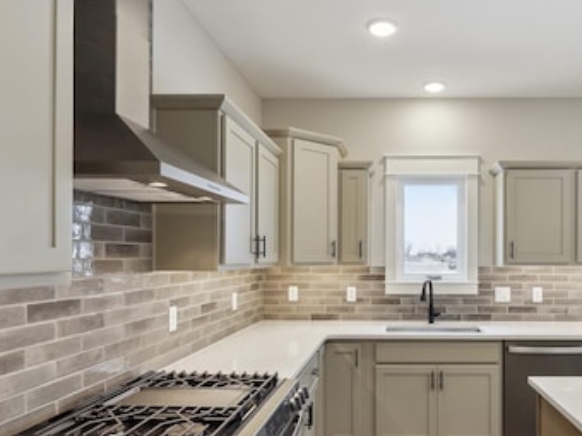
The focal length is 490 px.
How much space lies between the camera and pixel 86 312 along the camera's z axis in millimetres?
1926

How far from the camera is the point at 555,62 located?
3077 mm

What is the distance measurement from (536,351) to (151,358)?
243cm

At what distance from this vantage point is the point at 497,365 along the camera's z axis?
312 centimetres

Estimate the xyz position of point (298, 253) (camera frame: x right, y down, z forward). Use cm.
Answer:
(7, 25, 339)

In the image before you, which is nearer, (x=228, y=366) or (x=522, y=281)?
(x=228, y=366)

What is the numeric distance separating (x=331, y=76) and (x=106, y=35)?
2.04m

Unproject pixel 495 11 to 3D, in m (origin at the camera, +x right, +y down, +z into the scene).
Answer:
(1.09, -1.09, 2.52)

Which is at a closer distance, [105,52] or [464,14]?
[105,52]

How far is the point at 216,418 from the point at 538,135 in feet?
11.1

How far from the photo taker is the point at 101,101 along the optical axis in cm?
175

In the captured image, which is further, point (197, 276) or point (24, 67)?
point (197, 276)

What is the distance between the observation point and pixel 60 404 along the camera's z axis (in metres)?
1.76

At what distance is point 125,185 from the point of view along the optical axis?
178cm

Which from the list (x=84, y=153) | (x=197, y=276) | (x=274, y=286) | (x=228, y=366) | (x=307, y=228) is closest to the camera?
(x=84, y=153)

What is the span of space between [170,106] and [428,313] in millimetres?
2477

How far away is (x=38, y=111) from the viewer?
117 cm

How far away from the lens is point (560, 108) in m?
3.72

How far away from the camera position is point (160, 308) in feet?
7.99

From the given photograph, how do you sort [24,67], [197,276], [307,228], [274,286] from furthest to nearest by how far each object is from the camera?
[274,286]
[307,228]
[197,276]
[24,67]

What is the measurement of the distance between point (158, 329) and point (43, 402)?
0.74m

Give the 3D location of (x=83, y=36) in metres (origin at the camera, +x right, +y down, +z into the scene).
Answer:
(-0.66, -0.59, 1.84)

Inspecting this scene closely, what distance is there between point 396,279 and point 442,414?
1.13 meters
